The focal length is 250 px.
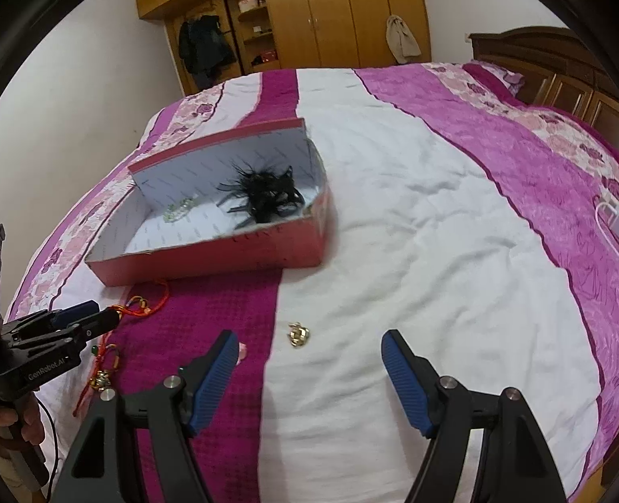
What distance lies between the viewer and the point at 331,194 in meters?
0.265

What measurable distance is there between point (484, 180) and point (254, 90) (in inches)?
43.34

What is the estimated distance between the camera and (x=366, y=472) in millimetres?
88

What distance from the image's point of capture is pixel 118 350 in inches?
6.28

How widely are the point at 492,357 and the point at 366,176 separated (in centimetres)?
23.7

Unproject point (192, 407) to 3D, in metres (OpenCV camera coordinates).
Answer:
(-0.038, 0.049, 0.060)

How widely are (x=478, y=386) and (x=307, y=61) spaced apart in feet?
8.911

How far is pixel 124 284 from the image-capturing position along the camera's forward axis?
0.220 metres

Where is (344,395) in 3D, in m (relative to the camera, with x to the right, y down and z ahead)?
(0.020, 0.083, 0.123)

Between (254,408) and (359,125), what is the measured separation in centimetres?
50.5

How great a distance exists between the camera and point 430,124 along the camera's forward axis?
0.439m

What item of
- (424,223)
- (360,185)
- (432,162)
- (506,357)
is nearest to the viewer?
(506,357)

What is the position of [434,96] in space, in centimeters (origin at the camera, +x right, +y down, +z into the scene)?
(49.8, -63.7, 74.8)

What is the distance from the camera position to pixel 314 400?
0.124 meters

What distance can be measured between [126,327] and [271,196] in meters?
0.196

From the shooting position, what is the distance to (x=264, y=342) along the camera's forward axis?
157 mm

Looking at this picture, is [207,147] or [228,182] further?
[228,182]

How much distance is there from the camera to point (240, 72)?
7.564 feet

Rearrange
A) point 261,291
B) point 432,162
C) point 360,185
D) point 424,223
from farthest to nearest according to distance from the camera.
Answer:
point 432,162, point 360,185, point 424,223, point 261,291

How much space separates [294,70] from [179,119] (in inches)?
24.08

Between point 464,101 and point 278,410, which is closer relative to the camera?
point 278,410

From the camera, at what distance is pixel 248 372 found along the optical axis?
14.1 centimetres

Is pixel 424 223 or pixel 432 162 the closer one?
pixel 424 223
